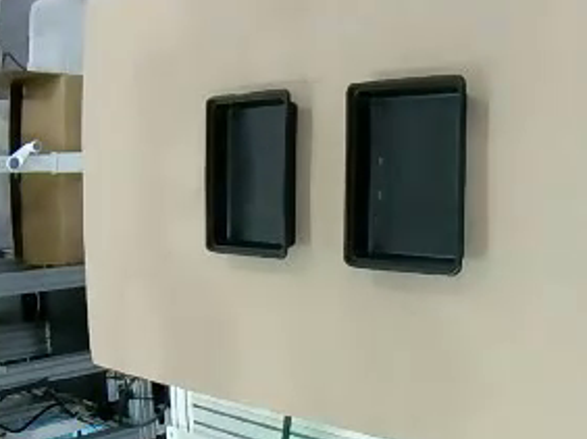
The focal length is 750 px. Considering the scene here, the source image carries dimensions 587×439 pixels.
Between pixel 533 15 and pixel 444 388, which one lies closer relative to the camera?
pixel 533 15

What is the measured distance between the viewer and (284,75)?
34.07 inches

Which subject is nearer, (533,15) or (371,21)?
(533,15)

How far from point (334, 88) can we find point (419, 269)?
0.768ft

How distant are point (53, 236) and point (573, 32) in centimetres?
198.1

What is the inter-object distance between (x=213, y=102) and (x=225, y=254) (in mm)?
192

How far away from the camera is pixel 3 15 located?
3326 mm

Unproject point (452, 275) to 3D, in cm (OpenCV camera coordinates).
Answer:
(14.8, 5.2, 68.4)

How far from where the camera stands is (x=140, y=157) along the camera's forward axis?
106.8 centimetres

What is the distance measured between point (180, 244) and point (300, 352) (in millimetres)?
250

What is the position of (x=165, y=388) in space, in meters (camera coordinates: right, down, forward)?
(-0.464, 0.588, 2.576)

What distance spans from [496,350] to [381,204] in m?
0.194

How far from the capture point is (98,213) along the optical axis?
1153mm

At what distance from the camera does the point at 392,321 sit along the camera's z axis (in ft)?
2.536

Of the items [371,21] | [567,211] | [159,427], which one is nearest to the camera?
[567,211]

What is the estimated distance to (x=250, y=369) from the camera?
0.925 metres

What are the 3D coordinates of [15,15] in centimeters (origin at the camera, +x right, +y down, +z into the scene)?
(-130.3, -94.3, 321.9)

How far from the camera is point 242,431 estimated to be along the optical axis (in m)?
1.147

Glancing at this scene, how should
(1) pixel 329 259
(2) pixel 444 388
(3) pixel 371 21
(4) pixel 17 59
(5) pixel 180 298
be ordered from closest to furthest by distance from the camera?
(2) pixel 444 388 → (3) pixel 371 21 → (1) pixel 329 259 → (5) pixel 180 298 → (4) pixel 17 59

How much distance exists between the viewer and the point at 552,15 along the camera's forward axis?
63.5 centimetres

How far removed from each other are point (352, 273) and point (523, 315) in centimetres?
20.6

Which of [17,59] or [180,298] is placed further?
[17,59]

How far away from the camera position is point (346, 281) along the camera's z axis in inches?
31.98
